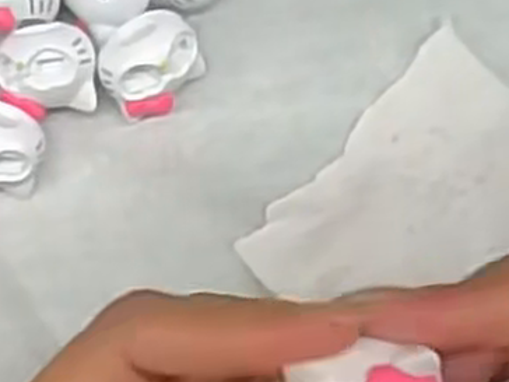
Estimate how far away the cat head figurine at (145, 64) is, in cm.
26.8
